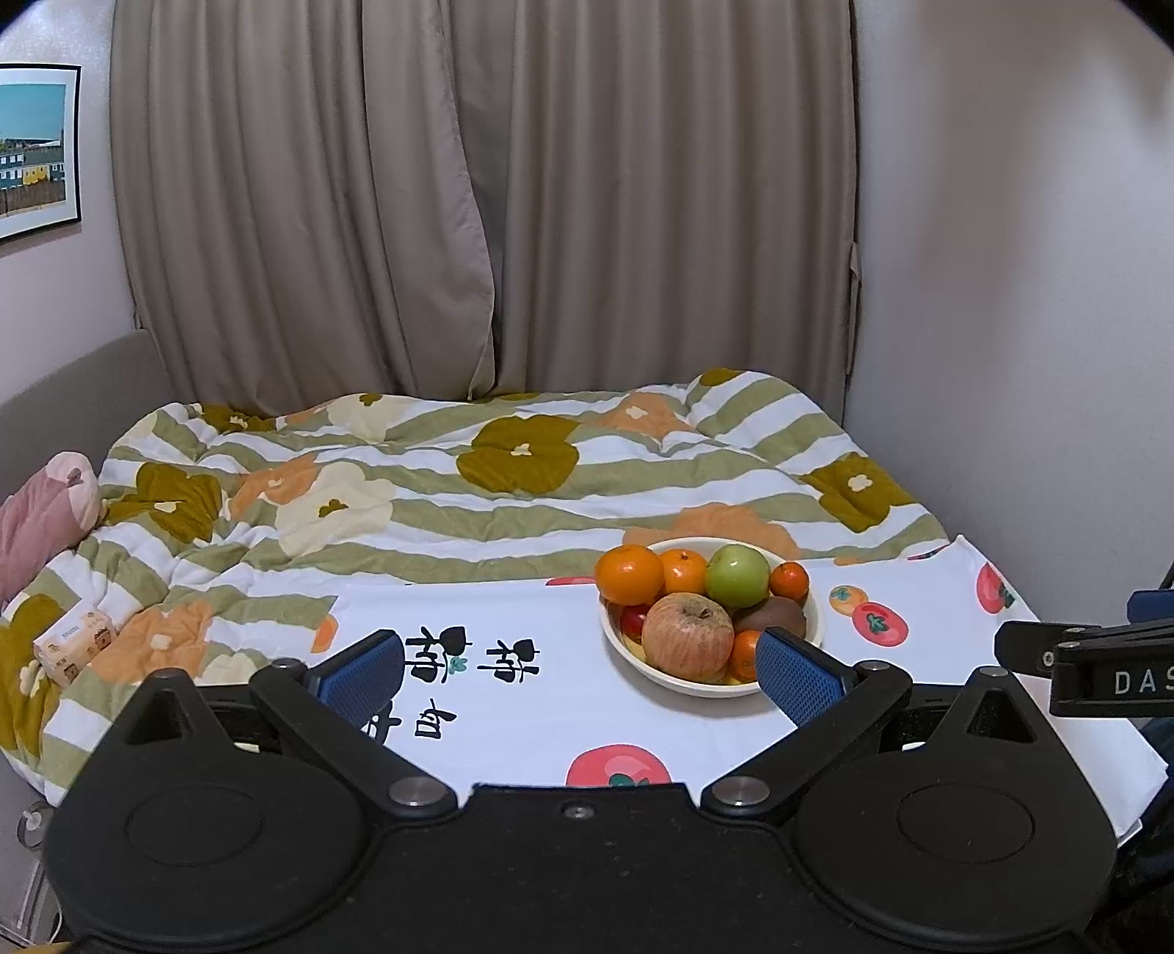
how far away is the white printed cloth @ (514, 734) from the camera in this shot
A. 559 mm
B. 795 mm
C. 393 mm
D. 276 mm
C.
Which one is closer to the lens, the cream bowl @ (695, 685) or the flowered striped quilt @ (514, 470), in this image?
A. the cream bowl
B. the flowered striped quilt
A.
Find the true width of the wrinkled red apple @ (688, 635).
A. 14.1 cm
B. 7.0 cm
B.
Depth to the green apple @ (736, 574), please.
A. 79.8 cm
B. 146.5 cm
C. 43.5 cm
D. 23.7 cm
C.
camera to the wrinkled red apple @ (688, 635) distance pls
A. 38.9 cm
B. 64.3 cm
A.
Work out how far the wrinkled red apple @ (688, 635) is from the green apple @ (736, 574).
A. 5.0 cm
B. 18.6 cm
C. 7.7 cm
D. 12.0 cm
C.
